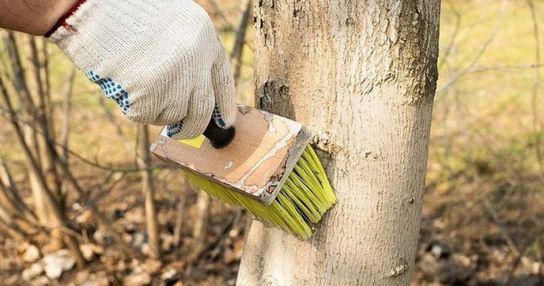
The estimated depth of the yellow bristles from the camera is 88.6 centimetres.
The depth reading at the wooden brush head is 88.8 centimetres.
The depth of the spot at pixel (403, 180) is 86.7 centimetres.
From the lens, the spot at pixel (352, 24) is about 81.7 centimetres away.
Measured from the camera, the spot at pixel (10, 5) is 78.4 centimetres away.
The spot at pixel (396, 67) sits 82.5 centimetres from the camera.
